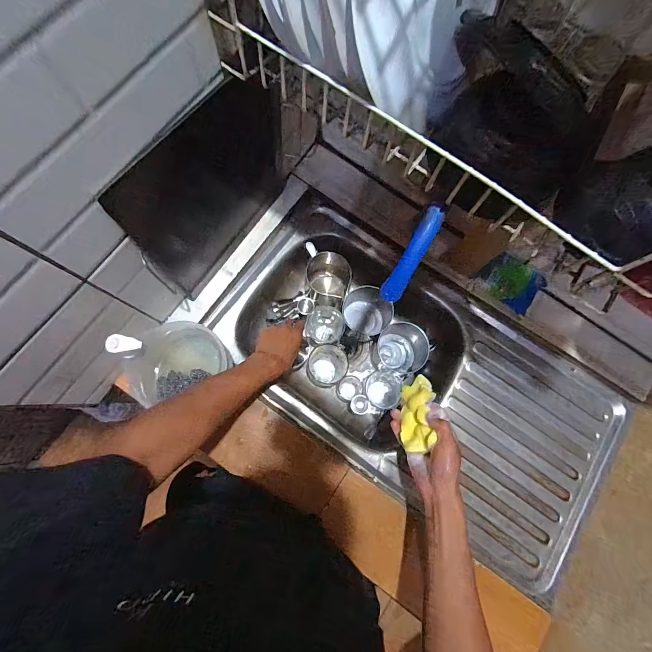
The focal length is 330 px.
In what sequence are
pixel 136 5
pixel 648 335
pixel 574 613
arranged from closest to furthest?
1. pixel 136 5
2. pixel 574 613
3. pixel 648 335

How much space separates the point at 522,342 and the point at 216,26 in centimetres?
67.5

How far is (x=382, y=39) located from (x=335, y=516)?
602 mm

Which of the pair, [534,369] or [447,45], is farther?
[534,369]

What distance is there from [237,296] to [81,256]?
297 millimetres

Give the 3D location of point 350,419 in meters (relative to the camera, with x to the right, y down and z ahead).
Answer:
(0.051, 0.197, 0.690)

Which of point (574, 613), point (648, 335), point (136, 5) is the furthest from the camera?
point (648, 335)

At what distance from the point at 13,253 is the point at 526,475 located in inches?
30.69

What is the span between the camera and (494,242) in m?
0.600

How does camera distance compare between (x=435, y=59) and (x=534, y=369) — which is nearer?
(x=435, y=59)

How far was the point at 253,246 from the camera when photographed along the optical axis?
64.3cm

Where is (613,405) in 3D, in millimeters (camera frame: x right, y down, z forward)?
(539, 148, 616)

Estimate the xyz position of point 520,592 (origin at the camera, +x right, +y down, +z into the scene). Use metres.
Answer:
(0.315, 0.431, 0.531)

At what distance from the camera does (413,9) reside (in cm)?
25.1

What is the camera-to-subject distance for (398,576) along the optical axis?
515 millimetres

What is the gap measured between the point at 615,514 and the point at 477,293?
453 mm

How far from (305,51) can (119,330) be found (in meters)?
0.429

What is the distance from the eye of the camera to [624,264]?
10.59 inches

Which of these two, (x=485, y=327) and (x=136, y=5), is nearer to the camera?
(x=136, y=5)

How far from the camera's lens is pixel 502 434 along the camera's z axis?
0.607 m

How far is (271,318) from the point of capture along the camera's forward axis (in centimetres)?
71.8

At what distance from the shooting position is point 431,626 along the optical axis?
0.378 m

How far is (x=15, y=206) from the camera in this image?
27.2 centimetres
